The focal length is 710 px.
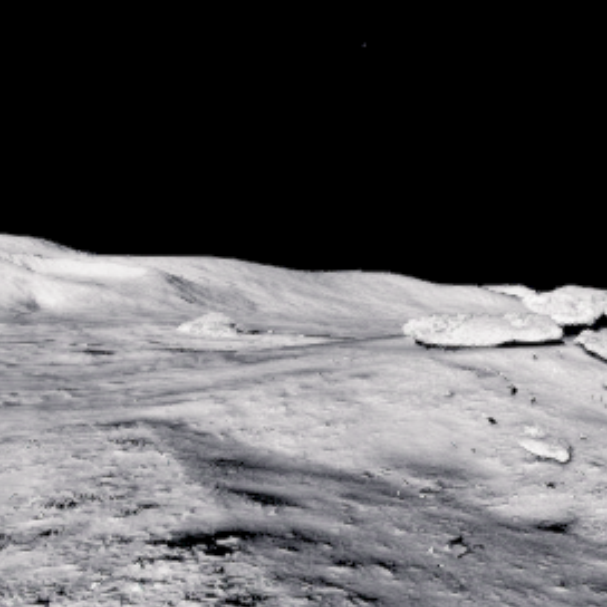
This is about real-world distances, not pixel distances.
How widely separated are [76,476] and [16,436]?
2368 mm

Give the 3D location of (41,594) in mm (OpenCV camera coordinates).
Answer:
(-1256, 1427, 4422)

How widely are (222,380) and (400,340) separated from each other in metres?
3.96

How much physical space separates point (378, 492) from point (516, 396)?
3.12 m

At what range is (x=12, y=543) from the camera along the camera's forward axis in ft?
17.4

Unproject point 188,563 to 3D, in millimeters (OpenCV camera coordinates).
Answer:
(-550, 1366, 4489)

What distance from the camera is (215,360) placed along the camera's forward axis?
584 inches

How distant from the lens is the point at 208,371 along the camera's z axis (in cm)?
1330

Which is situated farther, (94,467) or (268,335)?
(268,335)

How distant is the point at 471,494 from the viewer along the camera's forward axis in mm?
6577

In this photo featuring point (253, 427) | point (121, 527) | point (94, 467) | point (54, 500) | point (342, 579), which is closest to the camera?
point (342, 579)

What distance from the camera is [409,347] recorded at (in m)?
13.2

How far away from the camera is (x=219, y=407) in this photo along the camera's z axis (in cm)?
919

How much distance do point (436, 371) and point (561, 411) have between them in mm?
1838

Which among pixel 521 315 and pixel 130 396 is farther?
pixel 521 315

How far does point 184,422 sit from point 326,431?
1.66 meters

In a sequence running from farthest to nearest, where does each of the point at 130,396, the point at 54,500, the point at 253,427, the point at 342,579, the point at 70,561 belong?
the point at 130,396 → the point at 253,427 → the point at 54,500 → the point at 70,561 → the point at 342,579

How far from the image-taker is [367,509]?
587 centimetres

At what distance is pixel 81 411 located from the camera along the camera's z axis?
10.2 m

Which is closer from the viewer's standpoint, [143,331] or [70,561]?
[70,561]

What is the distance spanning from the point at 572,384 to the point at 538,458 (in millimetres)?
3043

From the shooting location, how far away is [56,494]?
20.7 ft

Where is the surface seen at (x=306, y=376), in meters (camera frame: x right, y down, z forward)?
(0.15, 0.93, 10.38)
